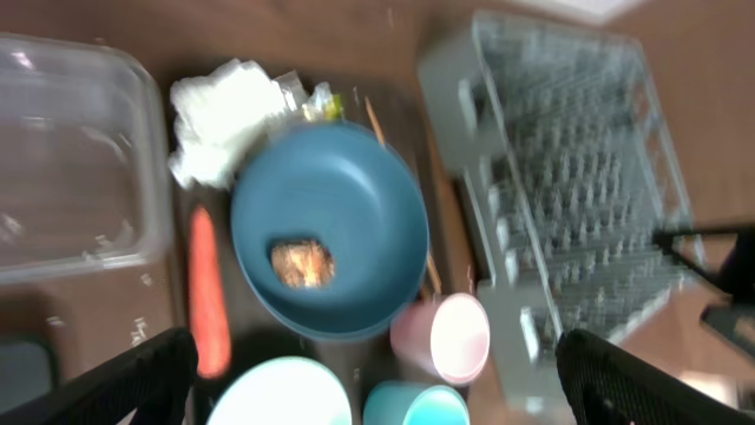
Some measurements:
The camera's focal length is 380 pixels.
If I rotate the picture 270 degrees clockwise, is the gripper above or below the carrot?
above
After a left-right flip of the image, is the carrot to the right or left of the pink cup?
right
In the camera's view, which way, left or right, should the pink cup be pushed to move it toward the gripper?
left
